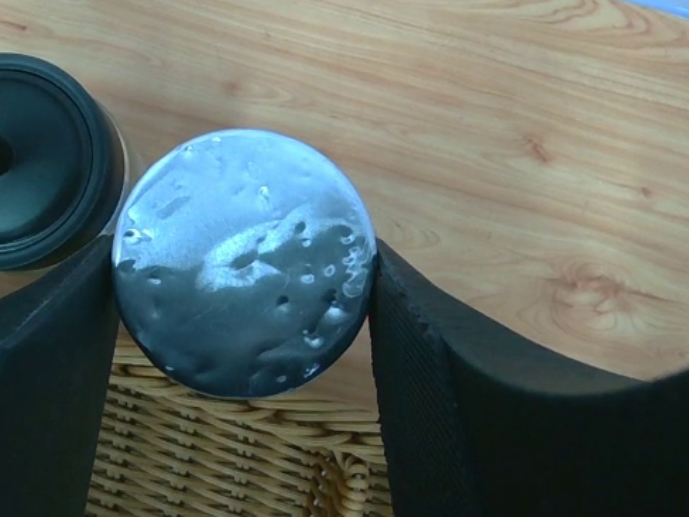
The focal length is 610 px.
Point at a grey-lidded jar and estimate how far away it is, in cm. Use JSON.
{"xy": [243, 240], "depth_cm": 12.5}
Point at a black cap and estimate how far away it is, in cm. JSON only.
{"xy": [7, 156], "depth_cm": 16.1}
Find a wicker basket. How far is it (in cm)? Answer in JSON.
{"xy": [198, 454], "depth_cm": 25.3}
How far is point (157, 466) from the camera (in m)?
0.25
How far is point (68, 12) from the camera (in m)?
0.29
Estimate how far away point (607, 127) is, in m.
0.29
